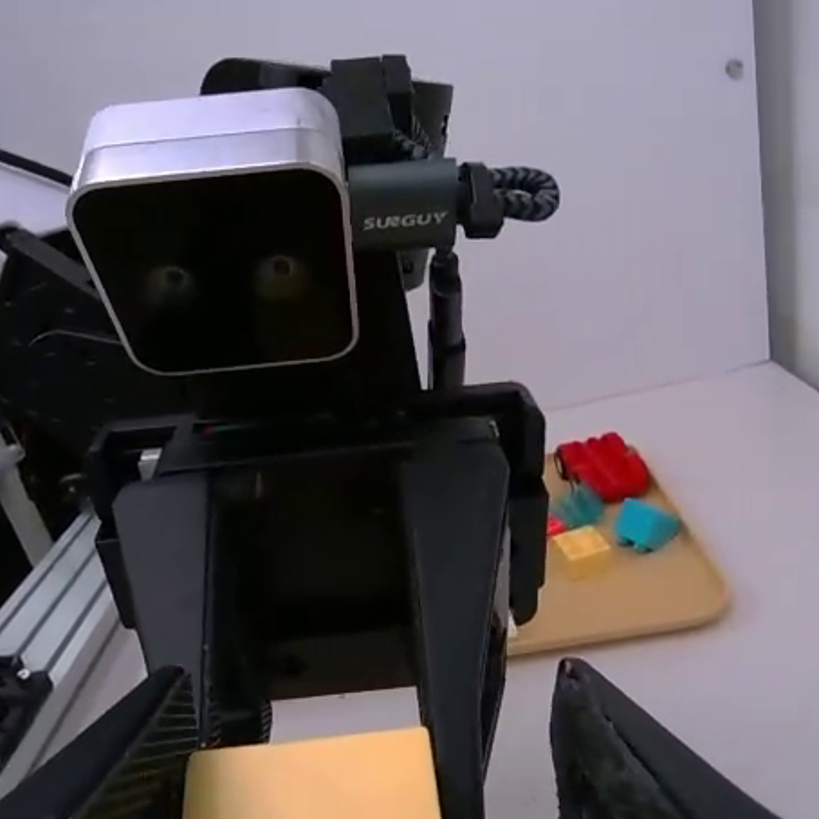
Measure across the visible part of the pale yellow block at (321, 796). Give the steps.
Actual span ~ 3.1 cm
Opposite edges: (186, 796), (435, 796)
Apparent span = 435 - 186 = 249 px
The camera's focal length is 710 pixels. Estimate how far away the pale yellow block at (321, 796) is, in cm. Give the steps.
Depth = focal length * actual span / apparent span = 710 * 3.1 / 249 = 8.8 cm
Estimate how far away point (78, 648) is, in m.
0.567
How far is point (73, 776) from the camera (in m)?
0.064
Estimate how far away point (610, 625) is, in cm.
47.1
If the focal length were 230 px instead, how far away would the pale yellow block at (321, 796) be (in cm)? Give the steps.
Depth = focal length * actual span / apparent span = 230 * 3.1 / 249 = 2.9 cm
